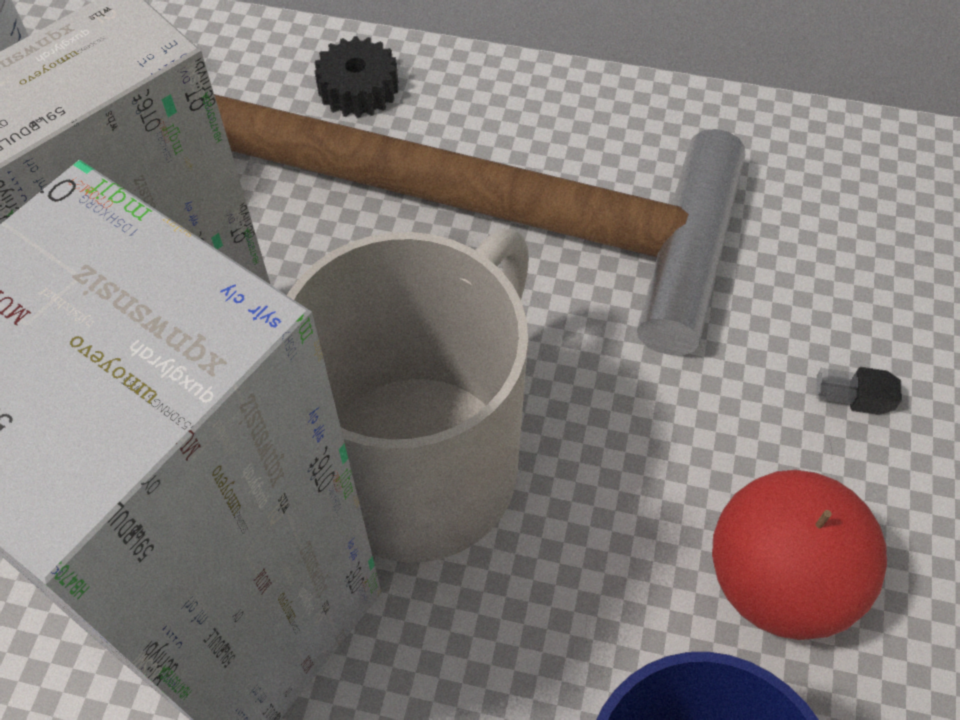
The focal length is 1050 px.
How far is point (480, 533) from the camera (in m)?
0.407
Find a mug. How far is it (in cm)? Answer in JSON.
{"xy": [425, 375], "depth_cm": 44.2}
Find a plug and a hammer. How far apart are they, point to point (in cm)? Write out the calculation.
Plug: pixel (860, 389), depth ≈ 43.2 cm
Hammer: pixel (534, 201), depth ≈ 47.0 cm
Gap across the image ≈ 15.6 cm
Depth gap = 47.0 − 43.2 = 3.8 cm
Distance = √(gap across the image² + depth gap²) = √(15.6² + 3.8²) = 16.1 cm
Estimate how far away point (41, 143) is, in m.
0.287
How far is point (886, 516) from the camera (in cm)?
41.8
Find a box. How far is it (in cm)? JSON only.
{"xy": [173, 454], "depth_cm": 21.4}
